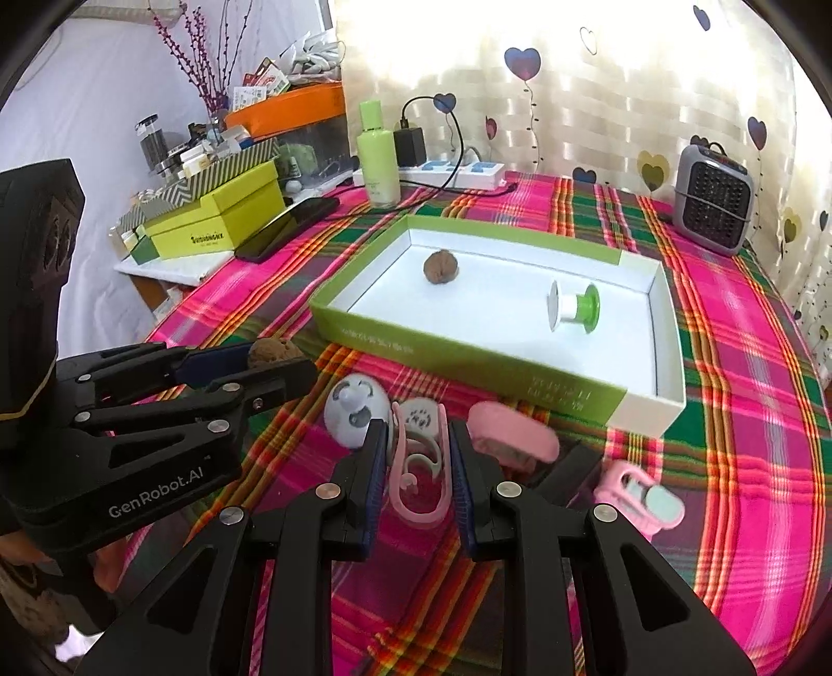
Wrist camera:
(1) I'm trying to figure out if the pink clip @ (403, 480) or the walnut @ (440, 268) is closer to the camera. Which? Tell me briefly.
Solution: Should be the pink clip.
(2) What is the direct line distance between the walnut @ (440, 268) and the pink clip @ (403, 480) in inches? Tell me briefly.
Solution: Approximately 7.1 inches.
(3) What's the minimum gripper opening that fits around the walnut @ (440, 268) in inches? Tell me briefly.
Solution: About 1.1 inches, judging by the image.
